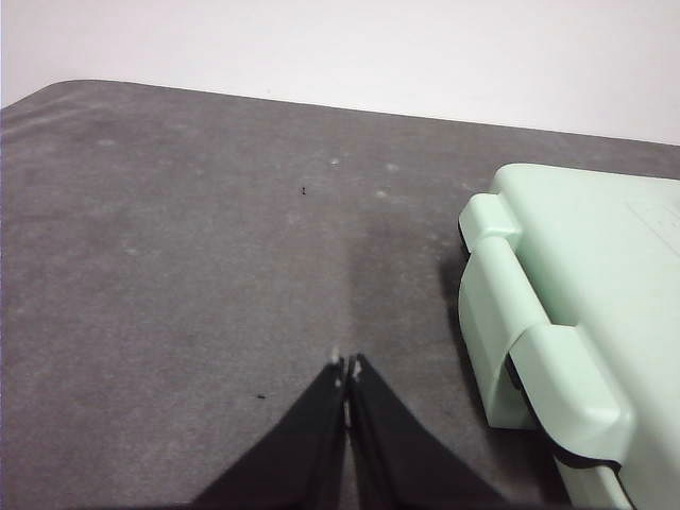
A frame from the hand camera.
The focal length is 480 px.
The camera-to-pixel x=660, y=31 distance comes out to 63 centimeters.
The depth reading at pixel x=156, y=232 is 37 centimeters.
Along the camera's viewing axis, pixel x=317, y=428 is 9 centimeters out.
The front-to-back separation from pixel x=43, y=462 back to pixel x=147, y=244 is 14 centimeters.
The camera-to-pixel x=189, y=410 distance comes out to 24 centimeters.
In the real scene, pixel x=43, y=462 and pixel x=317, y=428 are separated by 19 centimeters, point to point.
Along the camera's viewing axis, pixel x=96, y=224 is 37 centimeters out.
